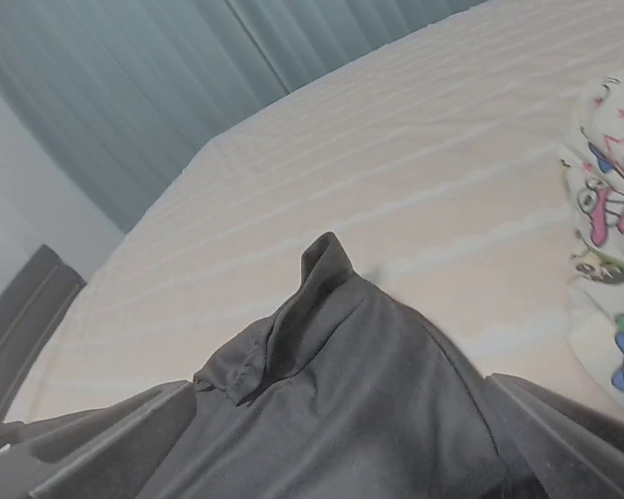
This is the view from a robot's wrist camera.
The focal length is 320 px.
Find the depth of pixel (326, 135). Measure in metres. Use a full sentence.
Pixel (326, 135) sits 0.533 m from the camera.
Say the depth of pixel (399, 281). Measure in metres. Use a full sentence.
Pixel (399, 281) is at a depth of 0.233 m.
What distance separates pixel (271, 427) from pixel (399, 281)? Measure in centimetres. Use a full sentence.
Measured in 3D, the distance from pixel (271, 427) to pixel (399, 281) is 13.4 cm.
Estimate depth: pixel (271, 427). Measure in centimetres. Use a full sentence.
The distance between the lens and pixel (271, 427) is 19.2 cm.
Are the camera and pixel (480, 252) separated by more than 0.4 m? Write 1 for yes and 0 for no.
0
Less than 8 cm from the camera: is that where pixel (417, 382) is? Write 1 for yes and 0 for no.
0
